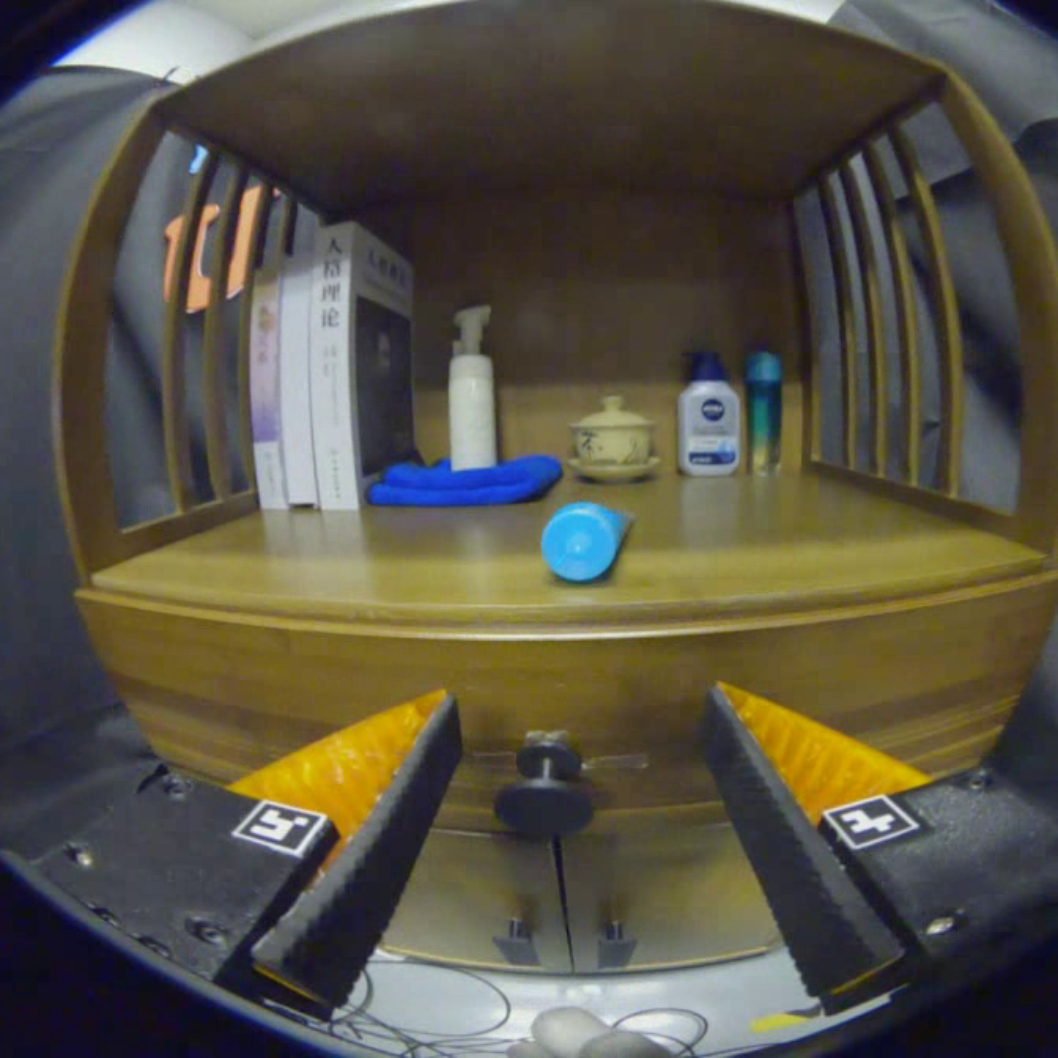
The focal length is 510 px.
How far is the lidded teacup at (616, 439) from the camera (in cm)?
46.0
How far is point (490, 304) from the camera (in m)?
0.486
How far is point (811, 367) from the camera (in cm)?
47.4
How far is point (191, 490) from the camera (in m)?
0.287
